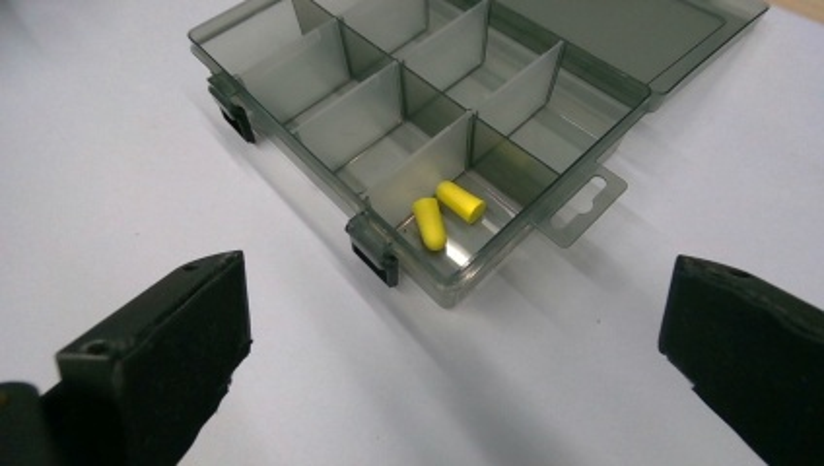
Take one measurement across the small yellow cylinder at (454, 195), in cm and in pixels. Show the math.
Actual span ≈ 2.4 cm
Opposite edges: (440, 185), (481, 215)
Apparent span = sqrt((481 - 440)^2 + (215 - 185)^2) = 51 px
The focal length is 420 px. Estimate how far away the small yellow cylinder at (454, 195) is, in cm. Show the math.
Depth = focal length * actual span / apparent span = 420 * 2.4 / 51 = 19.8 cm
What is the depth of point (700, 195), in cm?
20.3
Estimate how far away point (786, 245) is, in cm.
18.7
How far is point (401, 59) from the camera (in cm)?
20.2
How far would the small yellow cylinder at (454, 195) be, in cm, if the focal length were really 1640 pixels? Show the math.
Depth = focal length * actual span / apparent span = 1640 * 2.4 / 51 = 77.2 cm
